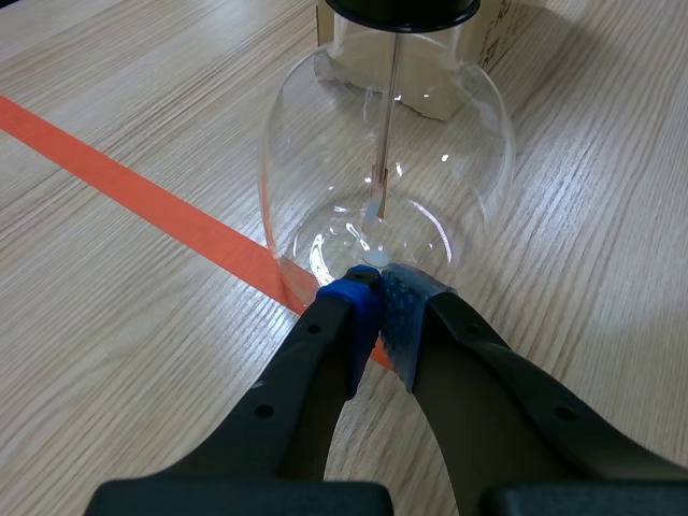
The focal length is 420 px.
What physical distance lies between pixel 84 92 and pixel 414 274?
266mm

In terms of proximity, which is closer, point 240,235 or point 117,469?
point 117,469

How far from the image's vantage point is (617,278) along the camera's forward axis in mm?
195

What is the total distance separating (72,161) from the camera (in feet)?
0.766

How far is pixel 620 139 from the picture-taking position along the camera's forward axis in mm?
247

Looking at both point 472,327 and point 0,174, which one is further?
point 0,174

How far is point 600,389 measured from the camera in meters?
0.167

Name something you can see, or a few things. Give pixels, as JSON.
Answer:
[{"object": "flask", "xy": [387, 161]}]

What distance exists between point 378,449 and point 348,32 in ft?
0.444

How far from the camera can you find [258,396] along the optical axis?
0.071 m

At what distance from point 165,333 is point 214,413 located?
0.042 meters

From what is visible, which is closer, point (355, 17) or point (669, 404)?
point (355, 17)

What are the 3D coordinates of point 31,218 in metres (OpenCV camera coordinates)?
(-0.160, -0.024, 0.211)

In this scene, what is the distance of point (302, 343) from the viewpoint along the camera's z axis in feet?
0.284

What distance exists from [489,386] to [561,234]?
0.159 metres

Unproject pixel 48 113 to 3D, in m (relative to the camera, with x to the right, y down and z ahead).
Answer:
(-0.184, -0.095, 0.257)

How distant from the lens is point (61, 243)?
203 millimetres

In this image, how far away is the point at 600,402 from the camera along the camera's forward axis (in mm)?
163
